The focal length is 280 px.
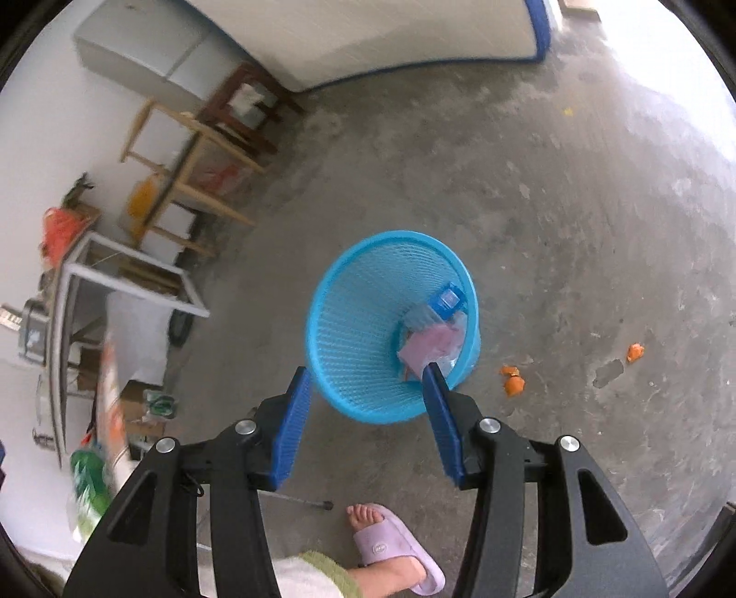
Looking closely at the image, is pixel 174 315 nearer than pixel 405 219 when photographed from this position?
No

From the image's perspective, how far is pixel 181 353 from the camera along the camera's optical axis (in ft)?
4.00

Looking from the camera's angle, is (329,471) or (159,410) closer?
(329,471)

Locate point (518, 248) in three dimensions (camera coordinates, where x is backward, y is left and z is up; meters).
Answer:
(-0.461, -0.284, 0.102)

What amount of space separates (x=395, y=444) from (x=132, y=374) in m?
1.48

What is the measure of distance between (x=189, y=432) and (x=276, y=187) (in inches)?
45.05

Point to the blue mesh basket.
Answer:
(350, 322)

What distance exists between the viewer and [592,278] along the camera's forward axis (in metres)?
0.37

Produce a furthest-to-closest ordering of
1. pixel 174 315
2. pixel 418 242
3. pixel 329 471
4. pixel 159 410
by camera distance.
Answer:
pixel 174 315, pixel 159 410, pixel 329 471, pixel 418 242

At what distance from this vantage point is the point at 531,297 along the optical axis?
1.399 ft

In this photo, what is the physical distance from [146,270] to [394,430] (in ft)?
5.63

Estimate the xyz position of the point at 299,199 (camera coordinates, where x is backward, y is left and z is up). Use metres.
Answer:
(-0.917, 0.223, 0.360)

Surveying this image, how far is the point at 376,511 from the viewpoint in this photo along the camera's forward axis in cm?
45.2

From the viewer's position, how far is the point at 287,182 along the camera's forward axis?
1.01 m

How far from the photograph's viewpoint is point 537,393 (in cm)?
37.9

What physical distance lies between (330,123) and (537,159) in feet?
2.71

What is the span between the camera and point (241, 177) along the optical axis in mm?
1278

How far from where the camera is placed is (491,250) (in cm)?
49.2
